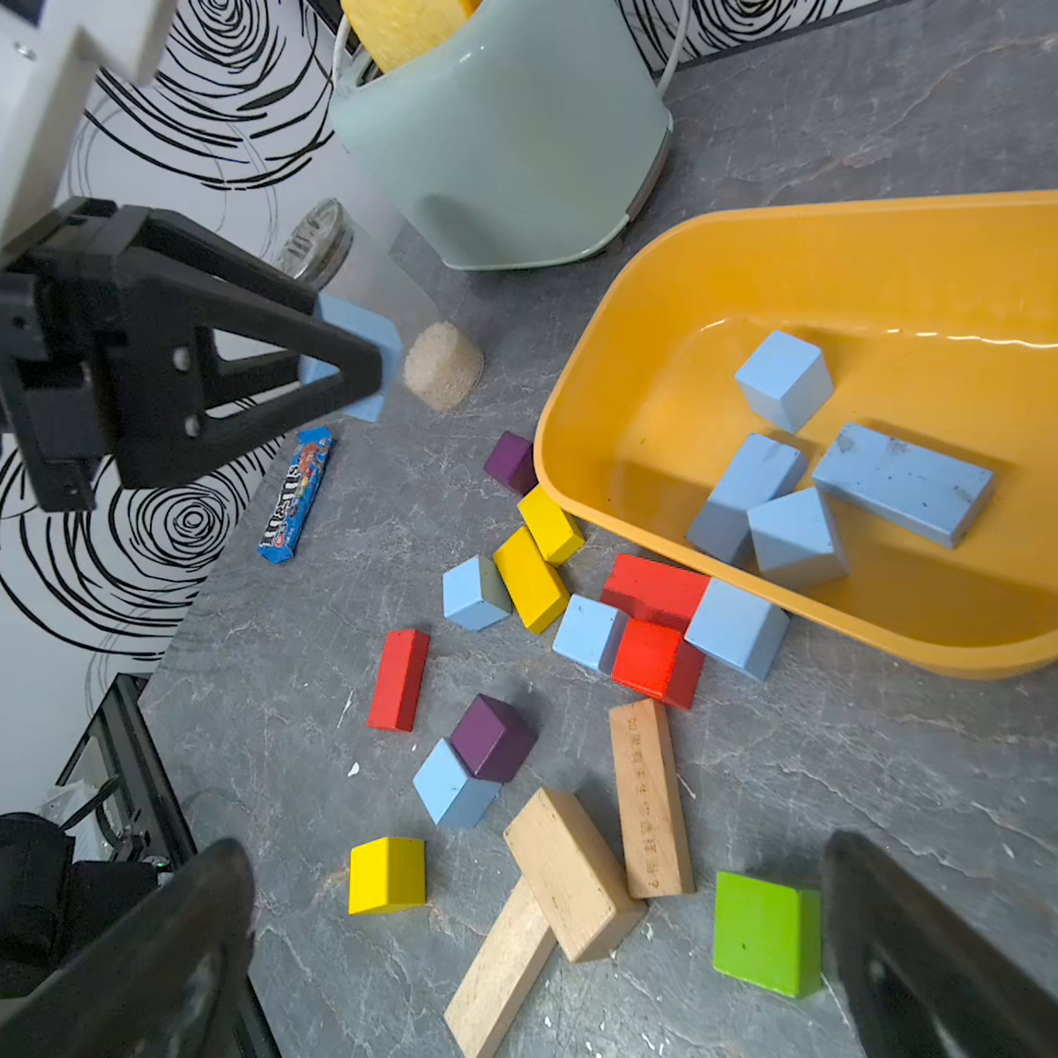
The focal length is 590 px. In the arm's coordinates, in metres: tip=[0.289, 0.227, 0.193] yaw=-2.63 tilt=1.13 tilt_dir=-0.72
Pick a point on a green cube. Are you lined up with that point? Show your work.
Green cube: at (763, 916)
Where the gripper would land if lowered vertically: (797, 896)
Gap right in the picture: about -0.012 m
Gap up in the picture: about -0.006 m
Picture right, in the arm's axes = (cos(yaw), sin(yaw)) = (cos(-2.63), sin(-2.63)) = (-0.872, -0.490)
Picture up, in the arm's axes = (-sin(yaw), cos(yaw)) = (0.490, -0.872)
Move = gap right * picture right + gap up * picture up = -0.012 * (-0.872, -0.490) + (-0.006) * (0.490, -0.872) = (0.008, 0.011) m
Goal = tip + move = (0.289, 0.227) + (0.008, 0.011) = (0.297, 0.238) m
Distance to move = sqrt(0.008^2 + 0.011^2) = 0.014 m
Lined up (within 0.02 m)? 0.014 < 0.02, so yes
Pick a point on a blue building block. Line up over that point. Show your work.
Blue building block: at (916, 487)
Where the gripper would land if lowered vertically: (797, 896)
Gap right in the picture: about 0.074 m
Gap up in the picture: about 0.134 m
Picture right, in the arm's axes = (cos(yaw), sin(yaw)) = (cos(-2.63), sin(-2.63)) = (-0.872, -0.490)
Picture up, in the arm's axes = (-sin(yaw), cos(yaw)) = (0.490, -0.872)
Move = gap right * picture right + gap up * picture up = 0.074 * (-0.872, -0.490) + 0.134 * (0.490, -0.872) = (0.001, -0.153) m
Goal = tip + move = (0.289, 0.227) + (0.001, -0.153) = (0.290, 0.074) m
Distance to move = sqrt(0.001^2 + (-0.153)^2) = 0.153 m
Lined up already (within 0.02 m)? 0.153 >= 0.02, so no
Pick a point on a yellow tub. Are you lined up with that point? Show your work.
Yellow tub: at (1039, 332)
Where the gripper would land if lowered vertically: (797, 896)
Gap right in the picture: about 0.135 m
Gap up in the picture: about 0.187 m
Picture right, in the arm's axes = (cos(yaw), sin(yaw)) = (cos(-2.63), sin(-2.63)) = (-0.872, -0.490)
Picture up, in the arm's axes = (-sin(yaw), cos(yaw)) = (0.490, -0.872)
Move = gap right * picture right + gap up * picture up = 0.135 * (-0.872, -0.490) + 0.187 * (0.490, -0.872) = (-0.026, -0.229) m
Goal = tip + move = (0.289, 0.227) + (-0.026, -0.229) = (0.263, -0.002) m
Distance to move = sqrt((-0.026)^2 + (-0.229)^2) = 0.230 m
Lined up (within 0.02 m)? 0.230 >= 0.02, so no
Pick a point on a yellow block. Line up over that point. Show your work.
Yellow block: at (387, 865)
Where the gripper would land if lowered vertically: (797, 896)
Gap right in the picture: about -0.207 m
Gap up in the picture: about 0.015 m
Picture right, in the arm's axes = (cos(yaw), sin(yaw)) = (cos(-2.63), sin(-2.63)) = (-0.872, -0.490)
Picture up, in the arm's axes = (-sin(yaw), cos(yaw)) = (0.490, -0.872)
Move = gap right * picture right + gap up * picture up = -0.207 * (-0.872, -0.490) + 0.015 * (0.490, -0.872) = (0.188, 0.088) m
Goal = tip + move = (0.289, 0.227) + (0.188, 0.088) = (0.477, 0.315) m
Distance to move = sqrt(0.188^2 + 0.088^2) = 0.208 m
Lined up already (within 0.02 m)? 0.208 >= 0.02, so no
